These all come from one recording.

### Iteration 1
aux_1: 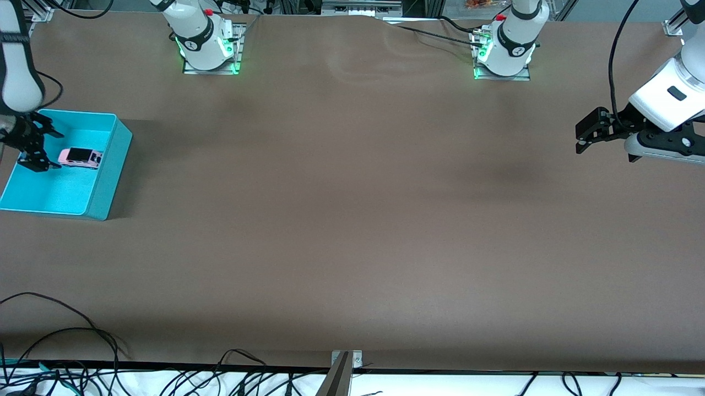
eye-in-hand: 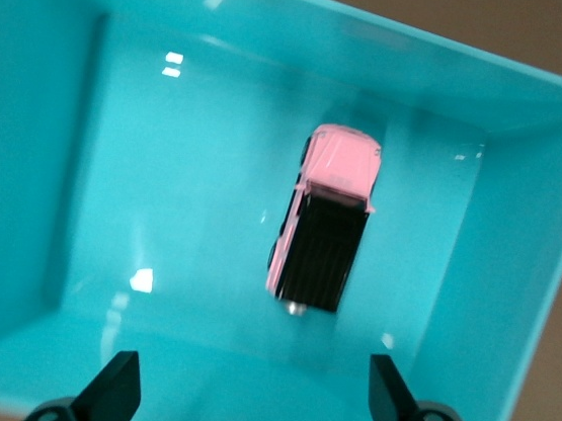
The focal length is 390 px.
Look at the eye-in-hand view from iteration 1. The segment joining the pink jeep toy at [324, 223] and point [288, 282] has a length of 0.045 m.
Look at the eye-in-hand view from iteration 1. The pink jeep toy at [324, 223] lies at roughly 0.245 m from the camera.

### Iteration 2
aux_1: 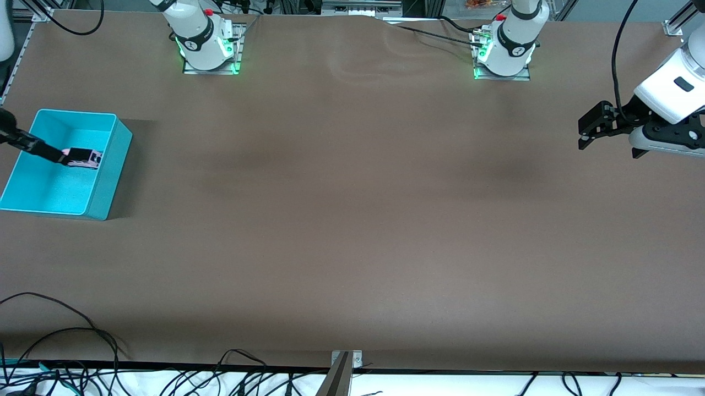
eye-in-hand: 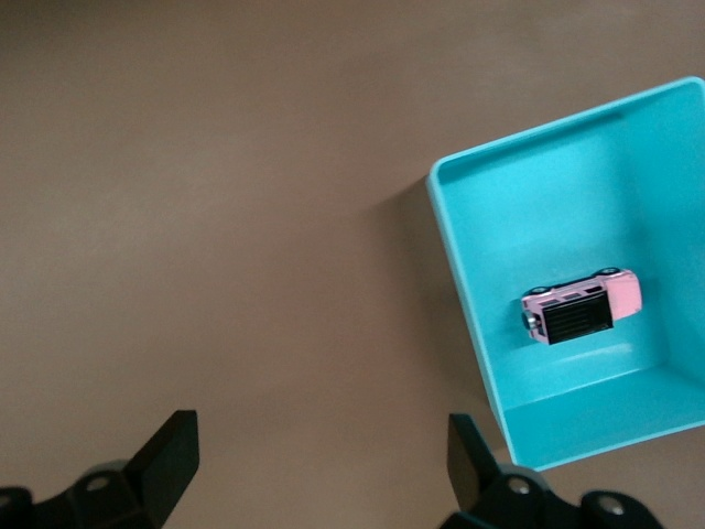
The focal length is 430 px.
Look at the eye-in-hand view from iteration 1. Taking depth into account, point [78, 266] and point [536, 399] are 0.372 m apart.
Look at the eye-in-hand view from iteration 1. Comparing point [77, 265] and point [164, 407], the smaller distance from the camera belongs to point [164, 407].
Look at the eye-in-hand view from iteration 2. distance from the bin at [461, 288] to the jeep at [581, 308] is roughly 0.127 m
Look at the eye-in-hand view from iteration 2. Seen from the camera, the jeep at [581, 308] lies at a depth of 0.437 m.
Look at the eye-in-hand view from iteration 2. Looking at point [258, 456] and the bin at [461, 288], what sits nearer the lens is the bin at [461, 288].
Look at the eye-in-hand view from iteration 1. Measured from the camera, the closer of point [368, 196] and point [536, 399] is point [368, 196].
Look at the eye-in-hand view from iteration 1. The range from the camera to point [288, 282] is 0.250 m.
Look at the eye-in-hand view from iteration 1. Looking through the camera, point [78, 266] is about 0.275 m away.
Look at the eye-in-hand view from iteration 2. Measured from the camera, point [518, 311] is 0.489 m away.
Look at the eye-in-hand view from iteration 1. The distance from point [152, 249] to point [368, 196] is 0.154 m.
